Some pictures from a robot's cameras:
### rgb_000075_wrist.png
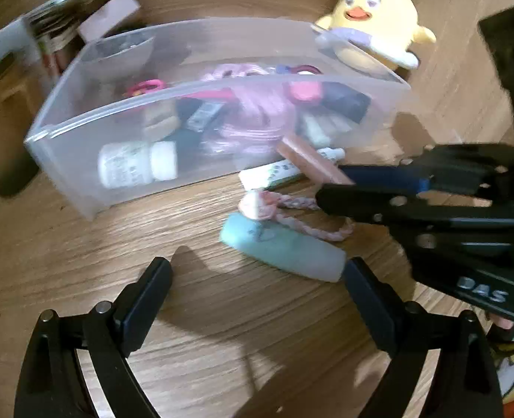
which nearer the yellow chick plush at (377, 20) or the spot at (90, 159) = spot at (90, 159)
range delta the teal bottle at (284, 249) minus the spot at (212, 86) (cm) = 2.9
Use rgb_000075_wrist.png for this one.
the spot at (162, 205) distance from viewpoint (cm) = 14.2
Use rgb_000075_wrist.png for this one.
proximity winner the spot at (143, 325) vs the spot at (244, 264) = spot at (143, 325)
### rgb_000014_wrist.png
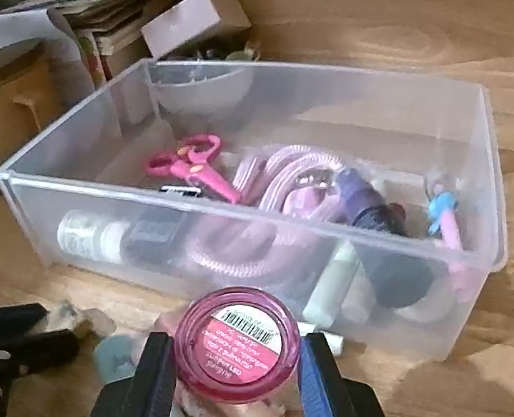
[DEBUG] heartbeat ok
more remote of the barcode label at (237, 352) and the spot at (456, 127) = spot at (456, 127)
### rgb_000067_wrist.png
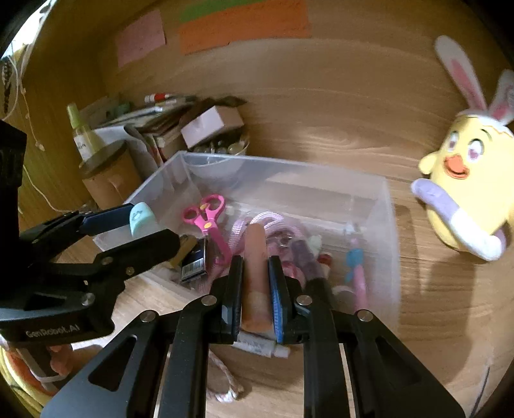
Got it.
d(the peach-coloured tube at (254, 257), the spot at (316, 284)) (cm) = 5.1
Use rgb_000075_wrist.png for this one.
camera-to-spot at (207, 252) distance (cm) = 12.9
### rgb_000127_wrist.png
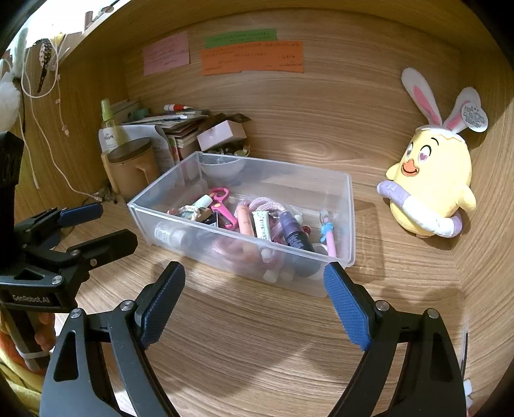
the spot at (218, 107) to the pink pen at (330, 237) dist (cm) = 33.9
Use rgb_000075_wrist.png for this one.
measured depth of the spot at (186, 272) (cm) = 12.1
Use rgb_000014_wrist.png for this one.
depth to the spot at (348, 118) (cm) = 29.9
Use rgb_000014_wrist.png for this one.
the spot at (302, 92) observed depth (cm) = 30.0
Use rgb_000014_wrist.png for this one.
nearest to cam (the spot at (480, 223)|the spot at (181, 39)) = spot at (480, 223)
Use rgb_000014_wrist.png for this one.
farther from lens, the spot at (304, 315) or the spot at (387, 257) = spot at (304, 315)
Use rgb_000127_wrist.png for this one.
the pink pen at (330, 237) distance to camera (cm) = 22.1
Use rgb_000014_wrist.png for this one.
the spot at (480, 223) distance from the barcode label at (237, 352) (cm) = 13.3
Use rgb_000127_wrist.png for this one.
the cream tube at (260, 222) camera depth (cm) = 23.5
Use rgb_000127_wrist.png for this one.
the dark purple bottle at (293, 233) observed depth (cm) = 21.0
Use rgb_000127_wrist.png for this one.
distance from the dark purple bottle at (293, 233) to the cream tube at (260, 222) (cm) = 4.4
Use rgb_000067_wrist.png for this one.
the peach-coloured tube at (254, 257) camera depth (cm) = 11.9
